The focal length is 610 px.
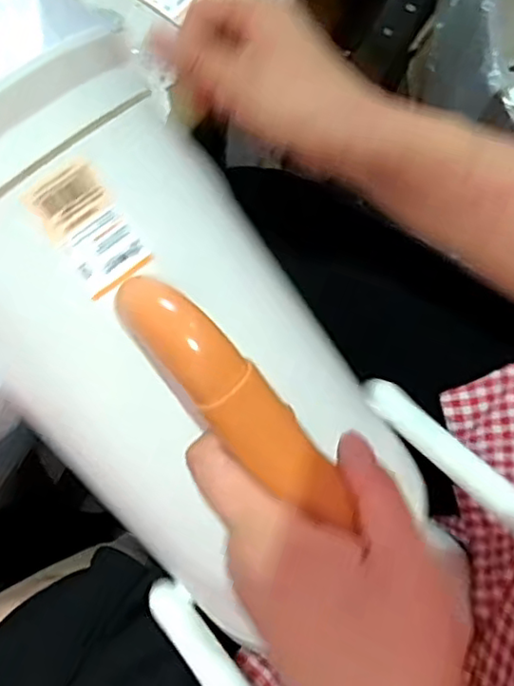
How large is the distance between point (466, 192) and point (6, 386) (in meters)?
0.263

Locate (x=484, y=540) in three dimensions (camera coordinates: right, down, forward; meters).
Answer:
(0.142, 0.122, 0.425)

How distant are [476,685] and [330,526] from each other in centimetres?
23.4

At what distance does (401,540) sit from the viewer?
0.243 m

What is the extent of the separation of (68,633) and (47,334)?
20.7 centimetres

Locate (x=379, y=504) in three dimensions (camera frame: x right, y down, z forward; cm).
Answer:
(4.5, 5.9, 24.4)

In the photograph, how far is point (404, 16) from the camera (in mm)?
1277

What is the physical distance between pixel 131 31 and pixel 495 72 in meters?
0.347

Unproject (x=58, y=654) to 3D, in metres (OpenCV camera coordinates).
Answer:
(-0.124, 0.188, 0.391)

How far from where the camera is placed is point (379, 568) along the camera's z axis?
0.236 m

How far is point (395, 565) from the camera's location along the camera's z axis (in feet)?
0.785

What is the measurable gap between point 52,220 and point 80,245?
16mm

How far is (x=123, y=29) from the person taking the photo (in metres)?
0.470

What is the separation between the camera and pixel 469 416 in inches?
16.59

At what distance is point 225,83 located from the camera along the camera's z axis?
0.308 metres

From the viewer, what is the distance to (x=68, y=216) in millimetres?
249

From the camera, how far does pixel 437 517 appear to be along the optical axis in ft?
1.527

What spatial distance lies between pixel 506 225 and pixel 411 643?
0.212 metres
